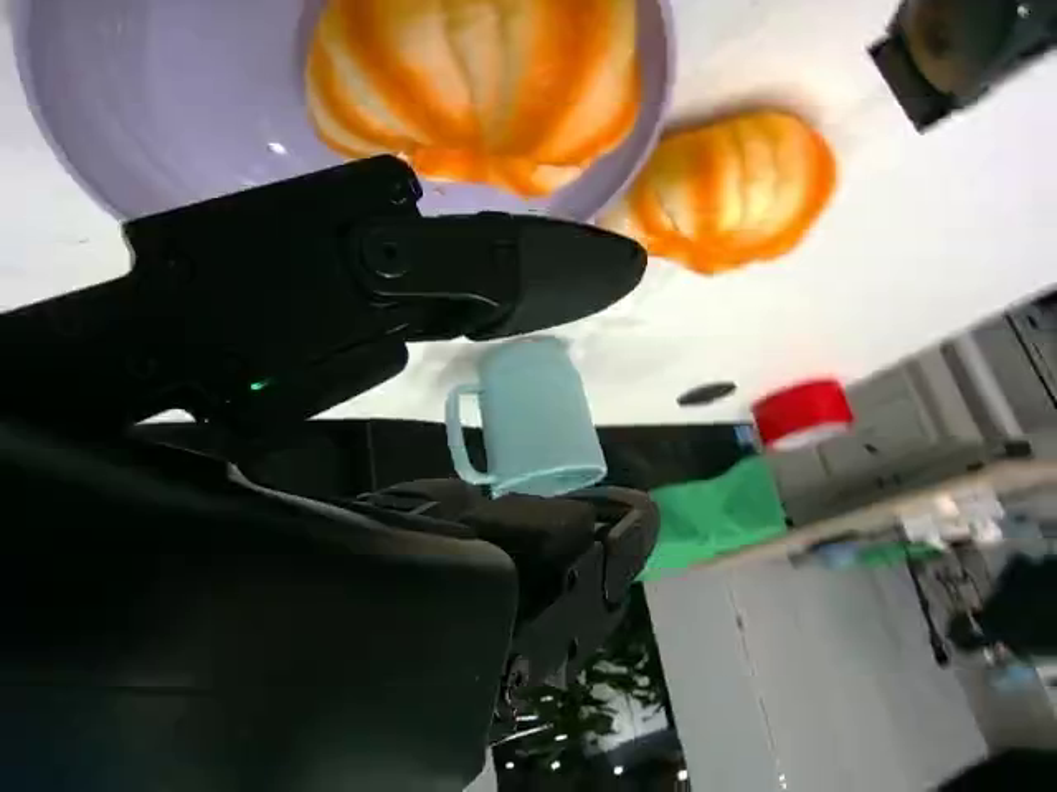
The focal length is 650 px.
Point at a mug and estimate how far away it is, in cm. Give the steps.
Pixel: (540, 438)
Edges: (449, 443), (587, 403)
Size in pixels = √((587 − 449)² + (443 − 403)²) = 144 px
True size ≈ 9.3 cm
Depth = focal length × true size ÷ size in pixels = 650 × 9.3 ÷ 144 = 42.0 cm
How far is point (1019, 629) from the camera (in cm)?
195.1
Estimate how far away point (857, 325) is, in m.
0.510
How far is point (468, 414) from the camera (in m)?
0.542
